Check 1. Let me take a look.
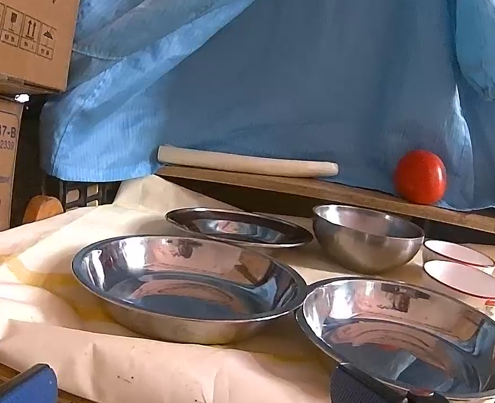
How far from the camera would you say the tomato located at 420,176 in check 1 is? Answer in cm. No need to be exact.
50 centimeters

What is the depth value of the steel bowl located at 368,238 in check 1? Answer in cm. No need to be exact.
40 centimeters

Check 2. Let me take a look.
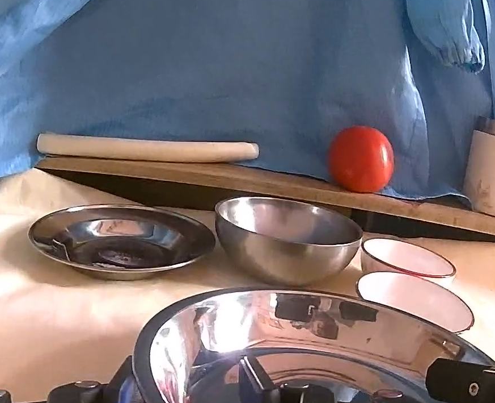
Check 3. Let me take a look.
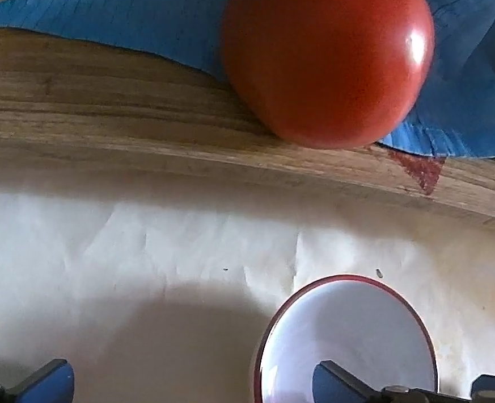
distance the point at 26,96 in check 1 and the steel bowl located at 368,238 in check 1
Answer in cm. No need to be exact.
35 centimeters

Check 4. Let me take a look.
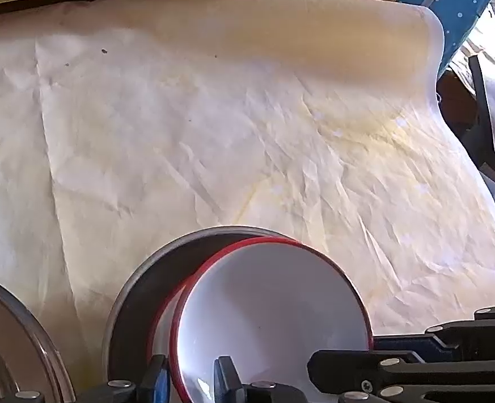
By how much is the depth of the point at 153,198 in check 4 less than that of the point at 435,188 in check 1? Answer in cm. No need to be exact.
25 centimeters

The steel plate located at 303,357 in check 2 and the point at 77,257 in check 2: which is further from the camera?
the point at 77,257 in check 2

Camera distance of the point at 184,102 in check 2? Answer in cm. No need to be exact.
46 centimeters

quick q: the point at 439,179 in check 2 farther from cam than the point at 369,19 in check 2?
yes

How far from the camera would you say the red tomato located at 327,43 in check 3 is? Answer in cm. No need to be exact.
11 centimeters

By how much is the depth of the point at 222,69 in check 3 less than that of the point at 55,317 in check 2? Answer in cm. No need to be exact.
8 centimeters

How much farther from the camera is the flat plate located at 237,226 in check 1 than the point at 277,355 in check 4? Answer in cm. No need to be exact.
32 centimeters

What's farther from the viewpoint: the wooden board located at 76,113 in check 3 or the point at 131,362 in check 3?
the point at 131,362 in check 3

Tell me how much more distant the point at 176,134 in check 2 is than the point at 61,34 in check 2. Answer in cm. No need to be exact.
8 centimeters

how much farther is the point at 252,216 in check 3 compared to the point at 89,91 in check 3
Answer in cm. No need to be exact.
6 centimeters

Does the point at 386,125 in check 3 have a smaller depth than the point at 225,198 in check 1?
yes

